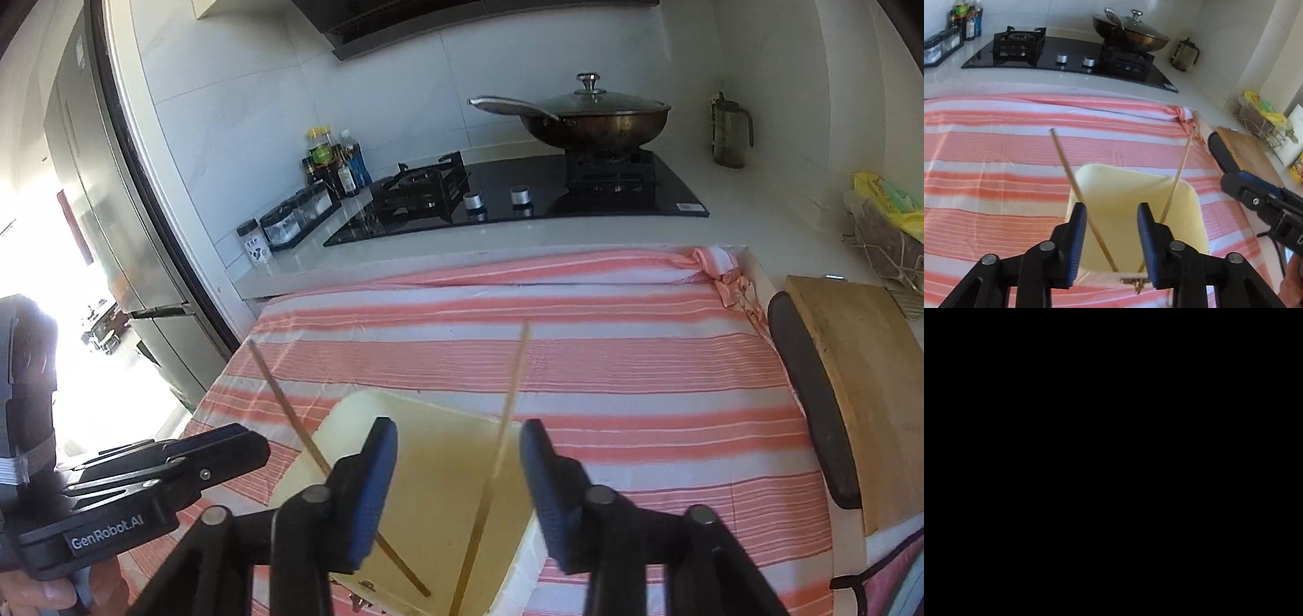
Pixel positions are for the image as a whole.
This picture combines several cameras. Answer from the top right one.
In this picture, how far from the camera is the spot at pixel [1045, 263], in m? 0.068 m or so.
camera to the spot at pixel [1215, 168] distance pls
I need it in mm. Its depth is about 501 mm.
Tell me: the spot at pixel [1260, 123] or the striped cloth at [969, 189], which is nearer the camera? the striped cloth at [969, 189]
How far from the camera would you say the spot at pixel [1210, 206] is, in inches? Approximately 15.6 in.
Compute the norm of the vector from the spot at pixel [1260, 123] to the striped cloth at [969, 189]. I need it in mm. Around 919 mm.
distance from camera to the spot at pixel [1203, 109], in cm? Maybe 64.9 cm.
